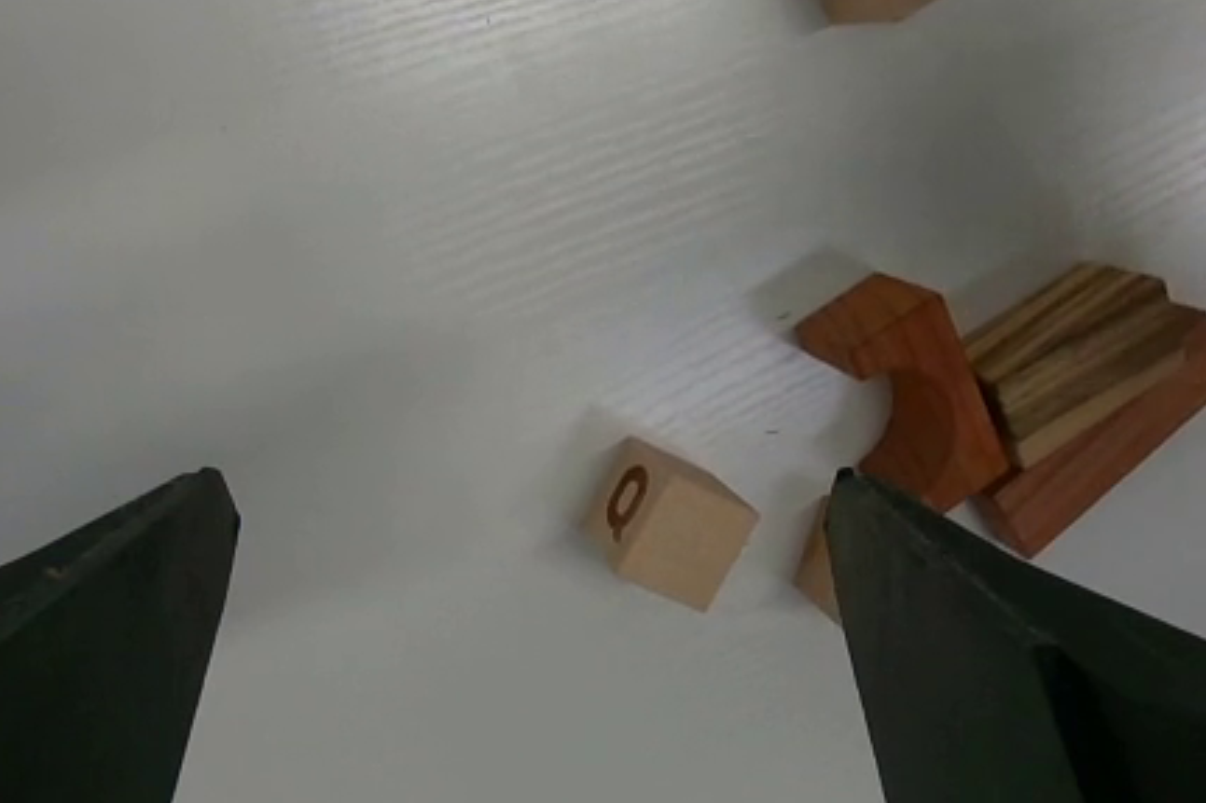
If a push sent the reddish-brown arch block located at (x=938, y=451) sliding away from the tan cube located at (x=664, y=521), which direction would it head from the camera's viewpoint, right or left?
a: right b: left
a
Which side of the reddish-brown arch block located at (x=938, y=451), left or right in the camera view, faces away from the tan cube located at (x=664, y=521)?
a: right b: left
a
